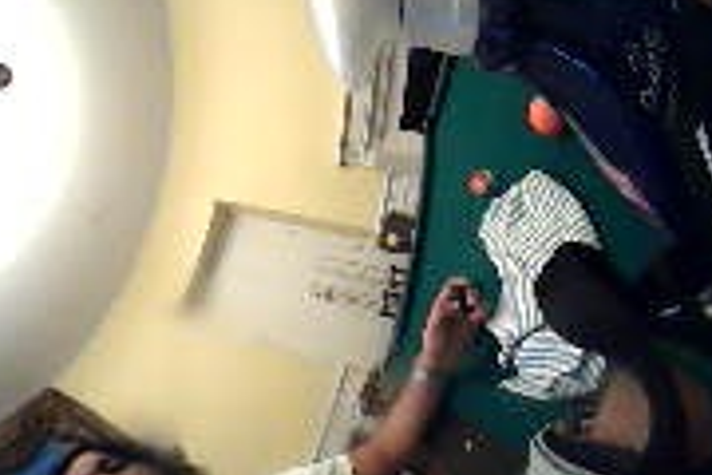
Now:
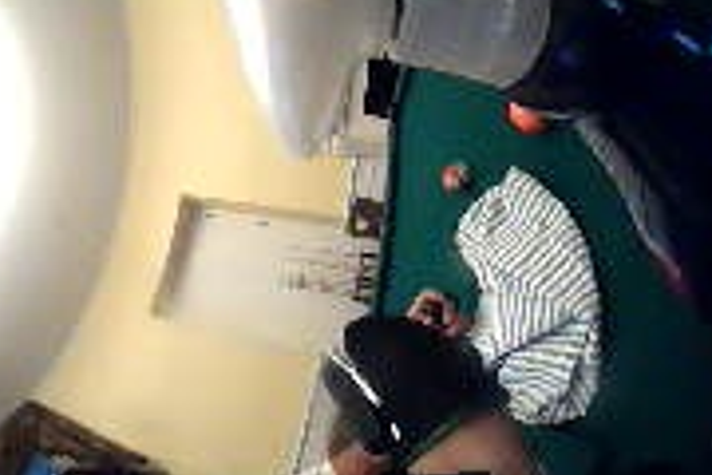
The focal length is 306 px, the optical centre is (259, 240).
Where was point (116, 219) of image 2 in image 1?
[151, 220]
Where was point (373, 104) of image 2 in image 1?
[408, 122]
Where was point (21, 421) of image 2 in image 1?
[40, 407]
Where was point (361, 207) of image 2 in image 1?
[392, 222]
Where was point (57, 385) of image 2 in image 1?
[80, 376]
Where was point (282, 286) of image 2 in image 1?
[311, 297]
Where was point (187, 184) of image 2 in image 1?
[222, 188]
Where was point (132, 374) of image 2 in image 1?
[155, 370]
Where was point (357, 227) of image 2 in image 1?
[388, 241]
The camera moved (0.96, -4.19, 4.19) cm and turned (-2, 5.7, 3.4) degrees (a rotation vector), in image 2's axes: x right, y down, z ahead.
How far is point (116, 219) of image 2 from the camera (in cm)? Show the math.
In image 1: (151, 220)
Lens distortion: too large to triangulate
Depth ≈ 384.8 cm
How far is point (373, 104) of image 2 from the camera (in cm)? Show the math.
In image 1: (408, 122)
Lens distortion: too large to triangulate
Depth ≈ 274.2 cm
